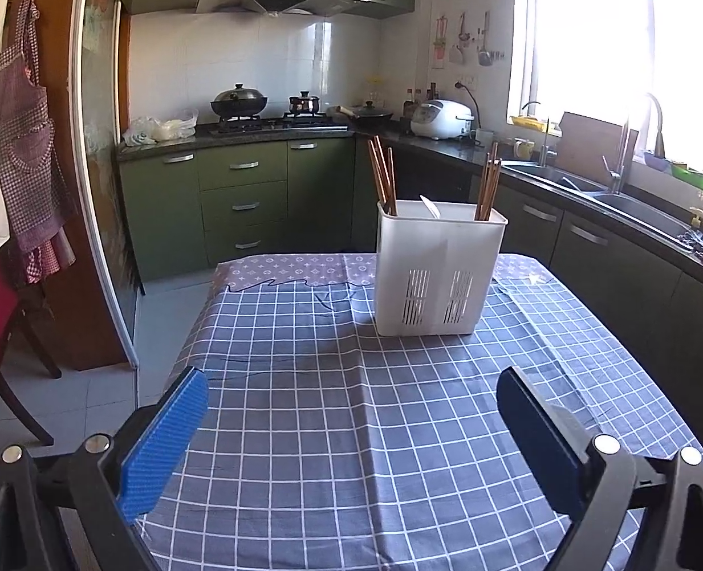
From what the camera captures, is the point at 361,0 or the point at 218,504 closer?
the point at 218,504

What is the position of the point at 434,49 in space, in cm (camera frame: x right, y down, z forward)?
(52.6, -147.6, 180.2)

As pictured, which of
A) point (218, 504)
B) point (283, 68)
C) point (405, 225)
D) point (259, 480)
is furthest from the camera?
point (283, 68)

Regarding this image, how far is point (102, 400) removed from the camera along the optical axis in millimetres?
1089

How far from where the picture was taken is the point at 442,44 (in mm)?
1731

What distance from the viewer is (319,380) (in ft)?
1.222

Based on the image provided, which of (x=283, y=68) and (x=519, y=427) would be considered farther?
(x=283, y=68)

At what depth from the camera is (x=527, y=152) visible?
1380 millimetres

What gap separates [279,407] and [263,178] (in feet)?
5.296

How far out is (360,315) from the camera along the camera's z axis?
0.477 meters

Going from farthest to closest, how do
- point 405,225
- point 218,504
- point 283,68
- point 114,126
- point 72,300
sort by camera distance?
point 283,68 > point 114,126 > point 72,300 > point 405,225 > point 218,504

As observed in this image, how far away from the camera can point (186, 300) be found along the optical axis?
1.736 meters

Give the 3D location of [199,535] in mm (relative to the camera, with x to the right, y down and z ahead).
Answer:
(-119, 198, 205)

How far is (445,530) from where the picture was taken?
223mm

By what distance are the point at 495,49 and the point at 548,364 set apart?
180.0 cm

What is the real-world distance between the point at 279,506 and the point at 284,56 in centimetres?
239.7

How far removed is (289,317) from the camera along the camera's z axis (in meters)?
0.470

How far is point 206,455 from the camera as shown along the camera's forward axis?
275mm

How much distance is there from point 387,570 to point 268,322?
1.104 ft

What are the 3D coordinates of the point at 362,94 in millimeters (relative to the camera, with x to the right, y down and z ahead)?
(79, -1386, 2283)

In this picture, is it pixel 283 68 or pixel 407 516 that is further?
pixel 283 68

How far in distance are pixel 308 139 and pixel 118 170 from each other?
1.038 metres

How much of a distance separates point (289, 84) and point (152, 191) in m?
1.170
